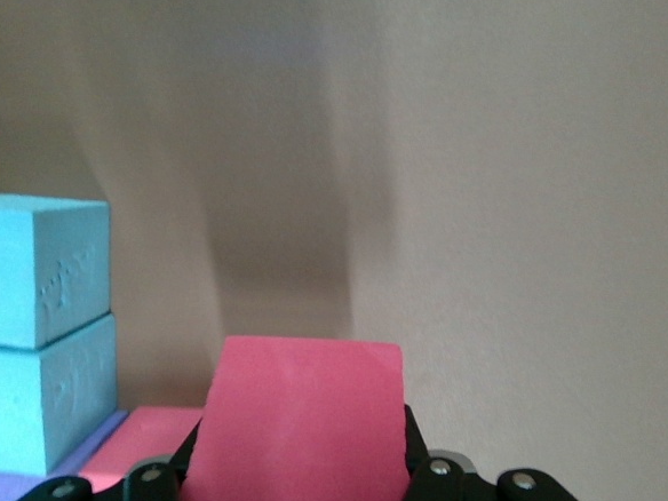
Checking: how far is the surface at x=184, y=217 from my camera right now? The surface at x=184, y=217 sits about 243 millimetres away.
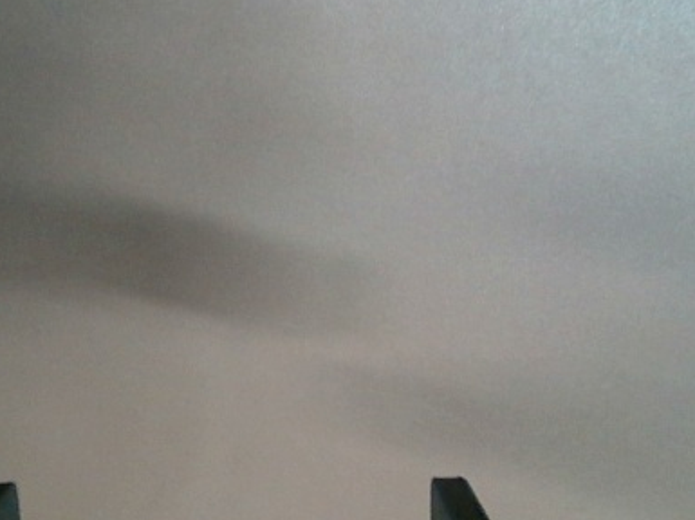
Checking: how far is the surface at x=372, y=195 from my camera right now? The surface at x=372, y=195 sits about 252 millimetres away.
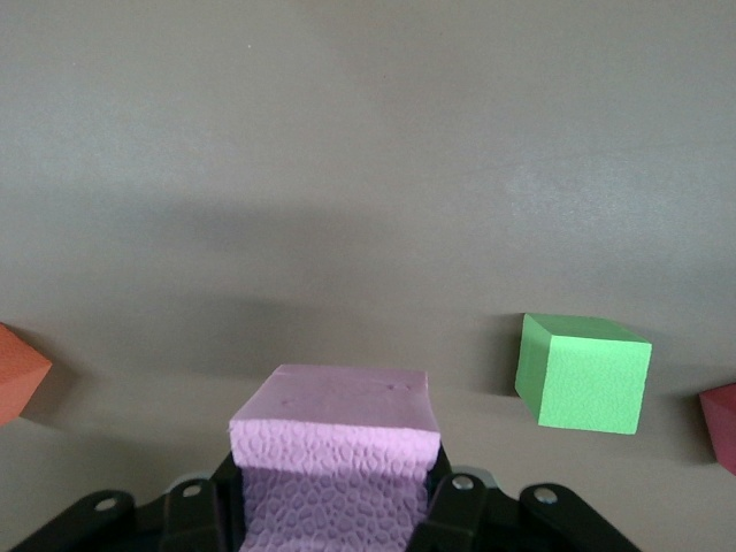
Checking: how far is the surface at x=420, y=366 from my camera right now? The surface at x=420, y=366 sits about 343 millimetres away.
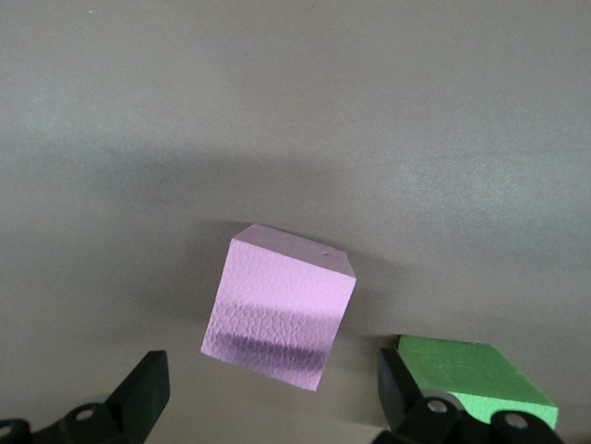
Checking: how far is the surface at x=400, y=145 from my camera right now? The surface at x=400, y=145 sits about 213 millimetres away.
